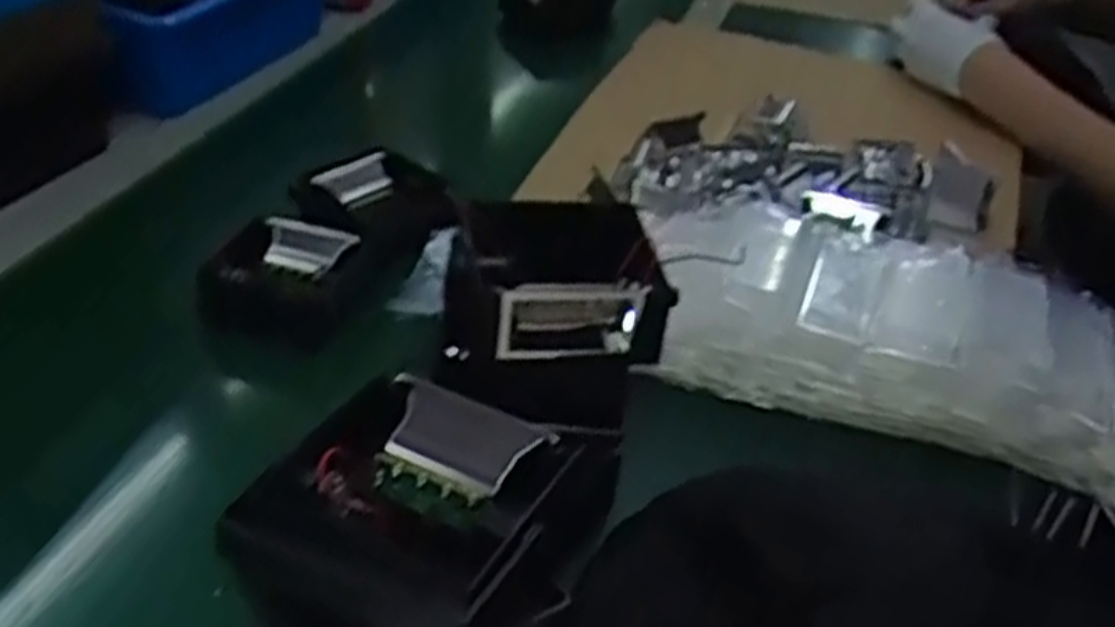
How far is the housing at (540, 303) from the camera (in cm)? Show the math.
Endpoints: (444, 300), (677, 300)
Real size ≈ 10.9 cm
Size in the image = 677 − 444 = 233 px
Focal length ≈ 1080 px
Distance = focal length × real size / size in the image = 1080 × 10.9 / 233 = 50.5 cm
